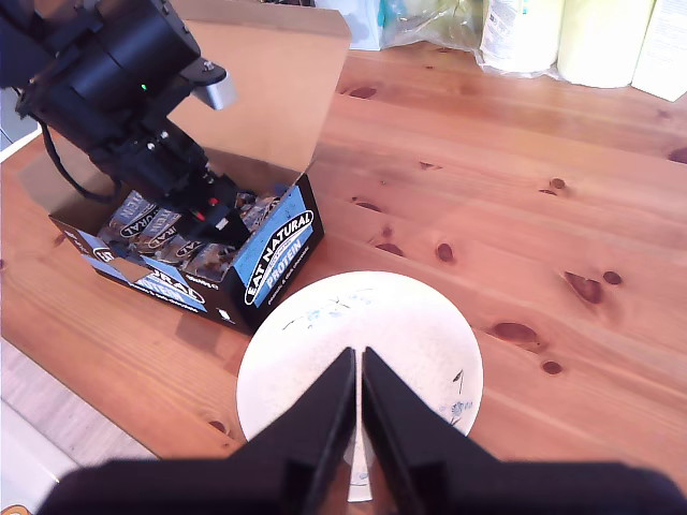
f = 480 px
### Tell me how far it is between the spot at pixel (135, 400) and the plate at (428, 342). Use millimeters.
about 269 mm

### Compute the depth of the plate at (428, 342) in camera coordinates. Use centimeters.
about 41.3 cm

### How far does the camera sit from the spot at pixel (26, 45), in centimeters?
about 27.5 cm

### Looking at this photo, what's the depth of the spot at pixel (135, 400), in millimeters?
about 442 mm

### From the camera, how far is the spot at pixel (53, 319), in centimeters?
about 52.5 cm

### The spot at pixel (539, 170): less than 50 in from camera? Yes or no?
yes

